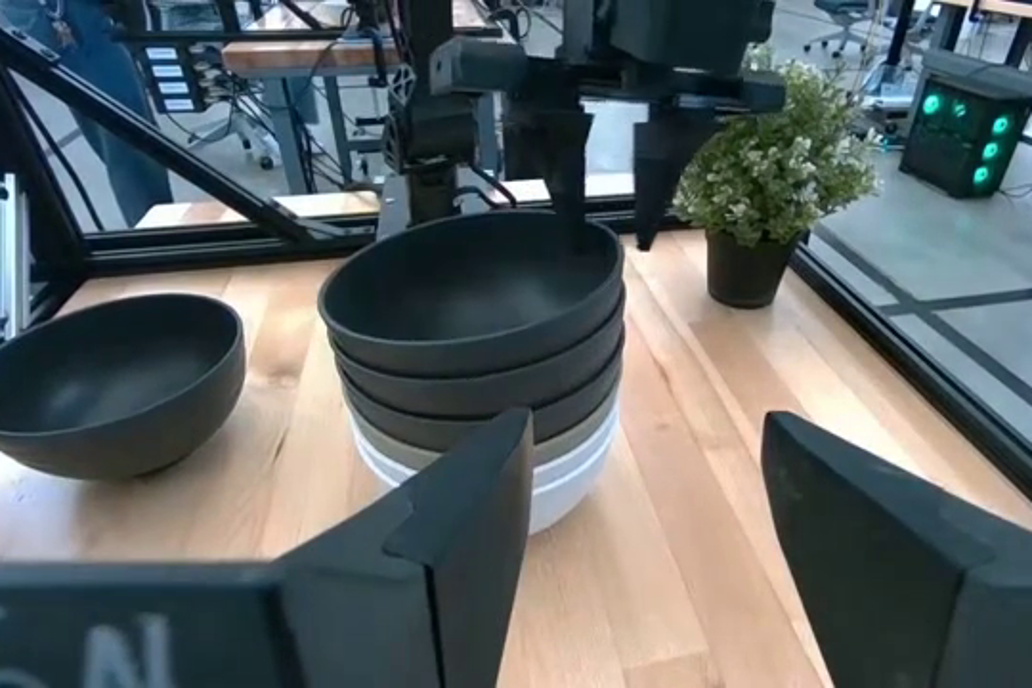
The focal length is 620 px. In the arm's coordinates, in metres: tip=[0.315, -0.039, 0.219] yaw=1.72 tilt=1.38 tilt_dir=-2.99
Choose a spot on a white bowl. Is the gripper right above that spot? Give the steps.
White bowl: pixel (572, 469)
Spot straight below the gripper: below the image
Error right in the image ~ -0.019 m
Error up in the image ~ 0.143 m
Image right, in the arm's axes = (cos(yaw), sin(yaw)) = (cos(1.72), sin(1.72)) = (-0.149, 0.989)
Image up, in the arm's axes = (-sin(yaw), cos(yaw)) = (-0.989, -0.149)
Move = error right * image right + error up * image up = -0.019 * (-0.149, 0.989) + 0.143 * (-0.989, -0.149) = (-0.139, -0.040) m
New position = tip + move = (0.315, -0.039) + (-0.139, -0.040) = (0.176, -0.079) m
Length of the move = sqrt((-0.139)**2 + (-0.040)**2) = 0.145 m
Lined up (within 0.02 m)? 0.145 >= 0.02, so no
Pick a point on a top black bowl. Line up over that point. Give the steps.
Top black bowl: pixel (476, 287)
Spot straight below the gripper: below the image
Error right in the image ~ -0.080 m
Error up in the image ~ 0.259 m
Image right, in the arm's axes = (cos(yaw), sin(yaw)) = (cos(1.72), sin(1.72)) = (-0.149, 0.989)
Image up, in the arm's axes = (-sin(yaw), cos(yaw)) = (-0.989, -0.149)
Move = error right * image right + error up * image up = -0.080 * (-0.149, 0.989) + 0.259 * (-0.989, -0.149) = (-0.244, -0.118) m
New position = tip + move = (0.315, -0.039) + (-0.244, -0.118) = (0.071, -0.157) m
Length of the move = sqrt((-0.244)**2 + (-0.118)**2) = 0.271 m
Lined up before moving (within 0.02 m)? 0.271 >= 0.02, so no
